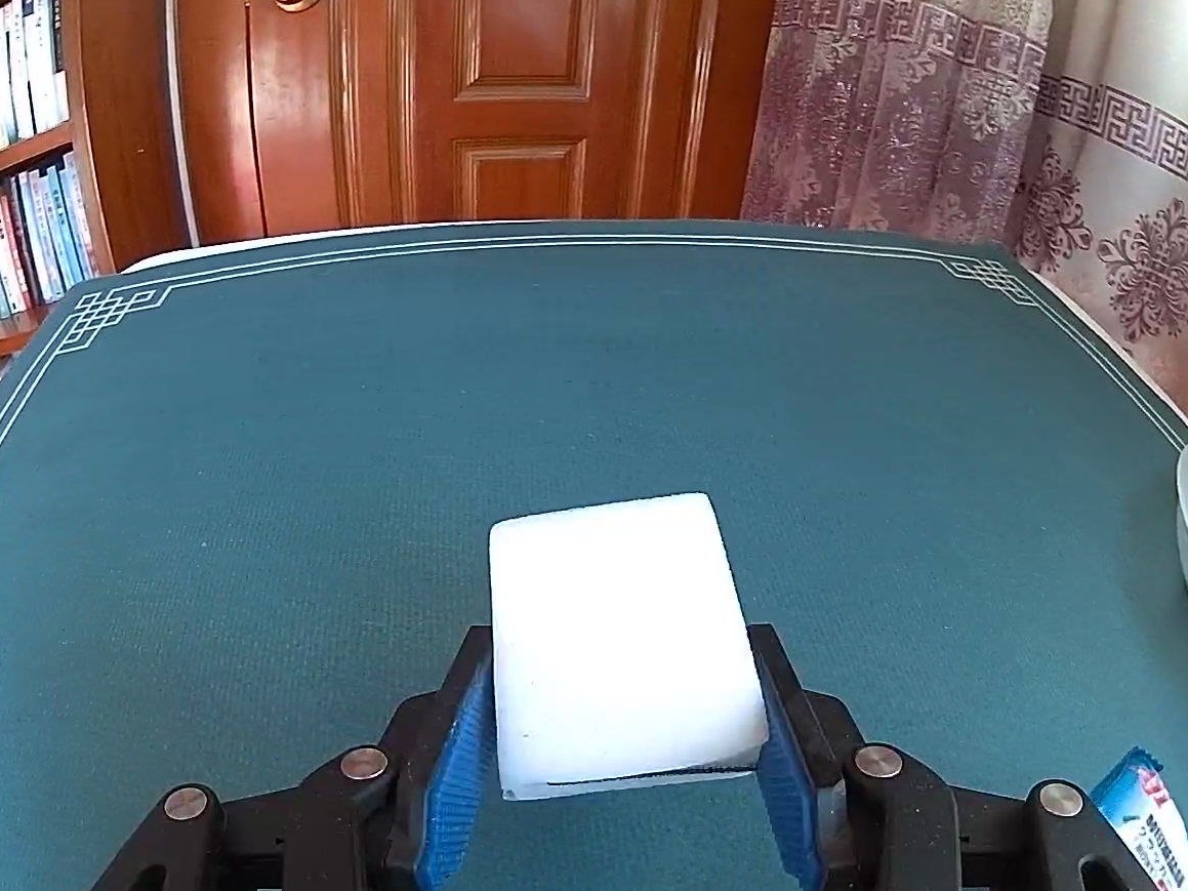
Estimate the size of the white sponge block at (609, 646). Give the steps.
Actual size ≈ 4.4 cm
Endpoints: (494, 659), (746, 631)
Apparent size = √((746 − 494)² + (659 − 631)²) = 254 px
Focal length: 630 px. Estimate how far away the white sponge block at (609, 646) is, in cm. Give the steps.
Distance = focal length × actual size / apparent size = 630 × 4.4 / 254 = 10.9 cm
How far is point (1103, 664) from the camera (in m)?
0.188
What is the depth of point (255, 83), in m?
0.629
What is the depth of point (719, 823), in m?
0.147
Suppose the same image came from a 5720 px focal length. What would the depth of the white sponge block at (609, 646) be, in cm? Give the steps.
Distance = focal length × actual size / apparent size = 5720 × 4.4 / 254 = 99.1 cm
